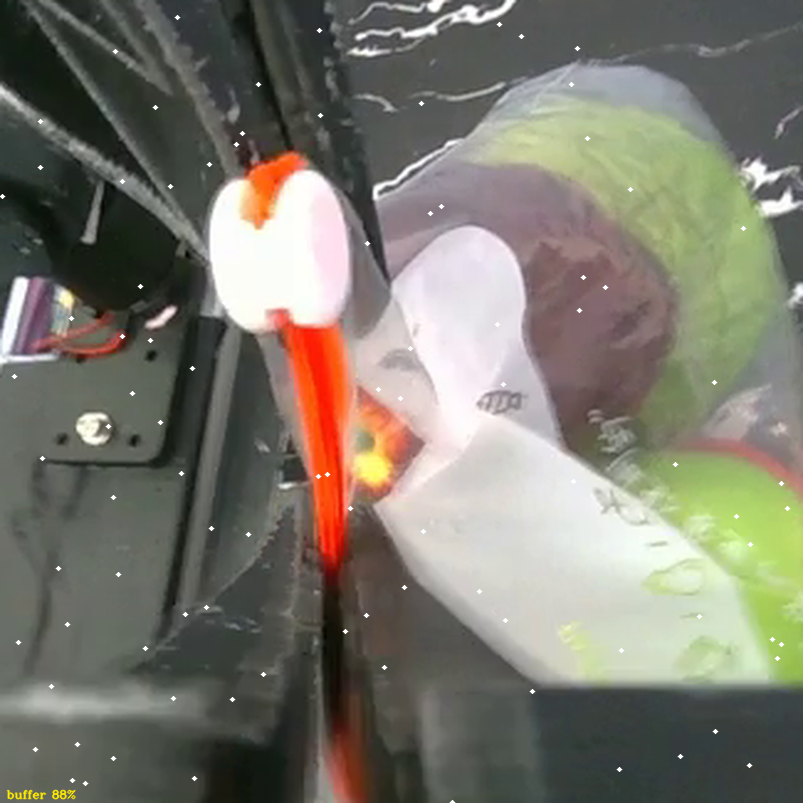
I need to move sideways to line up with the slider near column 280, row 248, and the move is 5 mm to the left.
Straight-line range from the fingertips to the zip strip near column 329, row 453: 40 mm.
